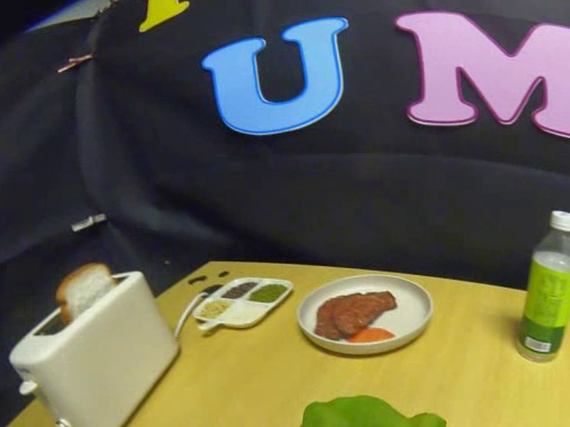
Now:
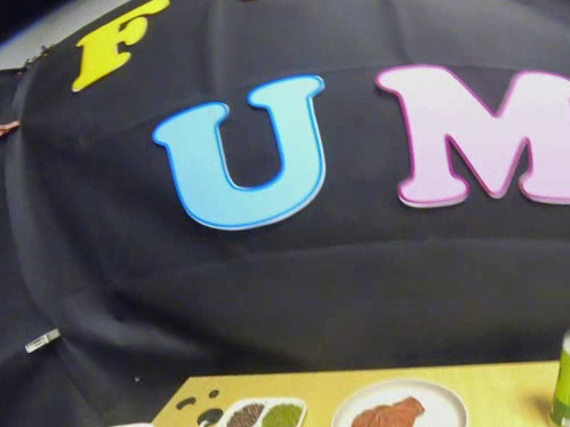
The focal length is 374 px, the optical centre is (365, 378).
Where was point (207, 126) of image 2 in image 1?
[246, 55]
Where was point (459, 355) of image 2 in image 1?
[456, 272]
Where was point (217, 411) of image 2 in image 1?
[218, 286]
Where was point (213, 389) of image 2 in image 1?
[224, 271]
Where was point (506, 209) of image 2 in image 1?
[518, 138]
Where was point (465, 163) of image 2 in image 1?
[475, 92]
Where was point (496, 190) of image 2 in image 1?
[506, 118]
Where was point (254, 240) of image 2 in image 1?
[278, 146]
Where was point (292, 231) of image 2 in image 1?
[311, 139]
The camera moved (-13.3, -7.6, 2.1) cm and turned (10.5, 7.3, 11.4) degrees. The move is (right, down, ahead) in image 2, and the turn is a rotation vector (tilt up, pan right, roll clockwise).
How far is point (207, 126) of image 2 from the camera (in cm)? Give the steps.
Same point in image 1: (246, 55)
Lens distortion: too large to triangulate
Depth by eye ≈ 45.8 cm
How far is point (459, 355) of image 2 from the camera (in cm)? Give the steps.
Same point in image 1: (456, 272)
Lens distortion: too large to triangulate
Depth by eye ≈ 70.5 cm
